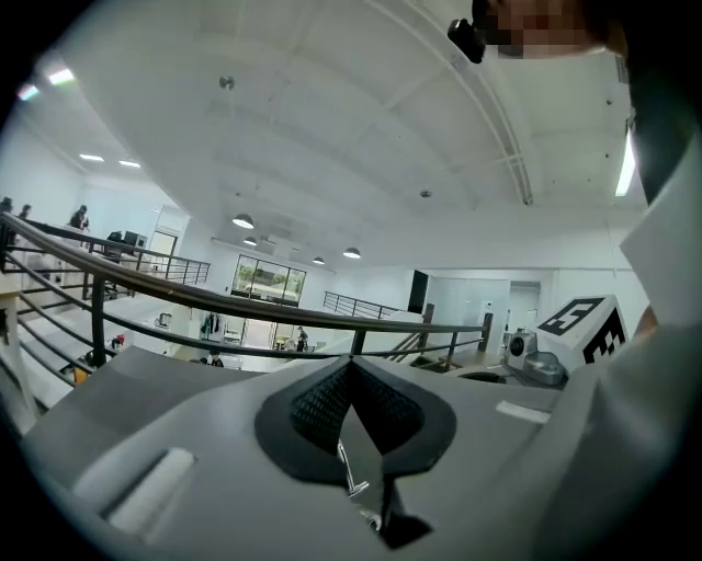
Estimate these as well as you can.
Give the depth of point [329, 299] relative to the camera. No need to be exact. 705 cm
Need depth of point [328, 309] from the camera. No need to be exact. 697 cm
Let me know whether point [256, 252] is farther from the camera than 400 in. no
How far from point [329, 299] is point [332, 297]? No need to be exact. 19 cm
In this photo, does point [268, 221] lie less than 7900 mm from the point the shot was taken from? yes
